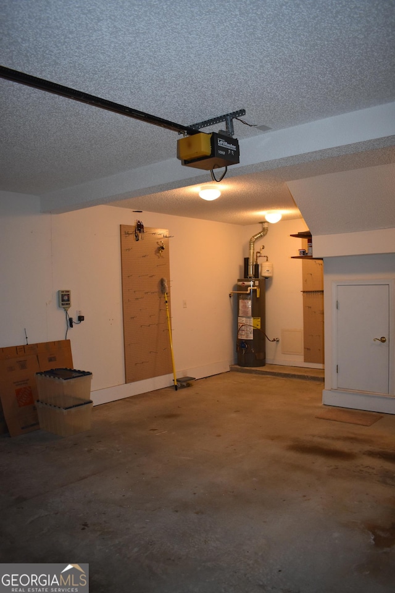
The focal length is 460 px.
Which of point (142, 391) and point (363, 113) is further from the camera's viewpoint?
point (142, 391)

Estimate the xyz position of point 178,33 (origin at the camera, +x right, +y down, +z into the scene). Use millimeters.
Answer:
(-89, -1201, 2092)

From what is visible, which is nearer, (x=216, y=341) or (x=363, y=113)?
(x=363, y=113)

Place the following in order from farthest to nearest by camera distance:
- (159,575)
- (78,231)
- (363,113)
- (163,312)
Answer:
(163,312), (78,231), (363,113), (159,575)

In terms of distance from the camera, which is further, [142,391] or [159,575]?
[142,391]

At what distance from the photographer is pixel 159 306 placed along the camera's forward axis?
7098 millimetres

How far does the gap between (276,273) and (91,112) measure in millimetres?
5888

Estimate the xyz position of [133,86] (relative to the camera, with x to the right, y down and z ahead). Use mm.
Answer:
(-379, -1232, 2695)

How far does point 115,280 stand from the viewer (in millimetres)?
6492

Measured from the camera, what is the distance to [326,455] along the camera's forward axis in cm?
421

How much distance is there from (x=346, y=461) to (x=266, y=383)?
10.7ft

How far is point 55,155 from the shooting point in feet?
13.3

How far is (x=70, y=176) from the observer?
15.8 feet

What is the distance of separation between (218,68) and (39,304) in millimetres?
4012

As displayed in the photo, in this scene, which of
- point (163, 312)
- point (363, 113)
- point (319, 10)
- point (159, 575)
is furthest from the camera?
point (163, 312)

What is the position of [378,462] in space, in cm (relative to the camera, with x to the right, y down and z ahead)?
(159, 146, 403)

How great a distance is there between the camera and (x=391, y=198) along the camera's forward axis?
4.70 m

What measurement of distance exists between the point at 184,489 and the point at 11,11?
3.26m

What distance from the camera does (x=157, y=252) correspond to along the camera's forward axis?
23.2 feet

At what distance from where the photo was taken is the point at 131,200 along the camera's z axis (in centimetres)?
607

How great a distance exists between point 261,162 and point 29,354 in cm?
354

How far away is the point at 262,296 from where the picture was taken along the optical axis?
8383 mm

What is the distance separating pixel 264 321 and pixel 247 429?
12.2ft
